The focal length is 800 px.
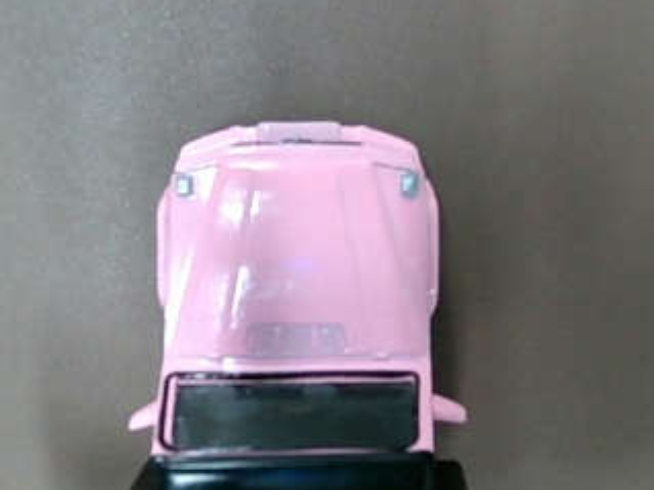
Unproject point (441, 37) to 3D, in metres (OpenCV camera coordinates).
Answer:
(0.024, -0.043, 0.162)

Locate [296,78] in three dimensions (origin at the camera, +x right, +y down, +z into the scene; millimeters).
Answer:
(-6, -34, 163)

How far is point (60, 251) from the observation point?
0.167 m

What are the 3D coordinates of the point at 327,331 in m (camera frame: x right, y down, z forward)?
(0.000, 0.014, 0.130)

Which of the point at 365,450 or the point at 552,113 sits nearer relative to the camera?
the point at 365,450

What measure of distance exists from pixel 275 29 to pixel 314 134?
0.033 metres

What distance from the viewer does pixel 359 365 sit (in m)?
0.129

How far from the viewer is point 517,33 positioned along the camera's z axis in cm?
16.1

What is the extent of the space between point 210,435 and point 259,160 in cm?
4.5

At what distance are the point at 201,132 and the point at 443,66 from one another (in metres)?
0.052

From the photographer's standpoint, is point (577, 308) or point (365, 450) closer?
point (365, 450)

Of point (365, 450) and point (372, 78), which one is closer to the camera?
point (365, 450)

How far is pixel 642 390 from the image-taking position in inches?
6.67

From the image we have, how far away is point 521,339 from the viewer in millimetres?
168

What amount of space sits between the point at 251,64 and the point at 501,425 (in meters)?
0.092

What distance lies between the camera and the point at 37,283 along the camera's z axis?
16.7 centimetres

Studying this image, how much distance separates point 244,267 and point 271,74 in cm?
5.0

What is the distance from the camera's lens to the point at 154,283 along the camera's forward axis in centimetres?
16.7

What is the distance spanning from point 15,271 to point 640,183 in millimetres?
132

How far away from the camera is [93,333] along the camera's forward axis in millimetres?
168

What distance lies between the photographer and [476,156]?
16.4 cm
